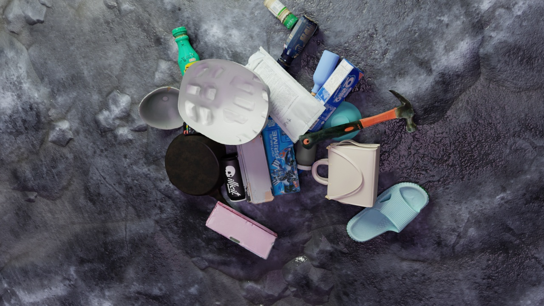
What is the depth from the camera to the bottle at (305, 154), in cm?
118.7
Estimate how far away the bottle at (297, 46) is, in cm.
111.9
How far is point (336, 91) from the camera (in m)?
1.093
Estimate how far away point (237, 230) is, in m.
1.230
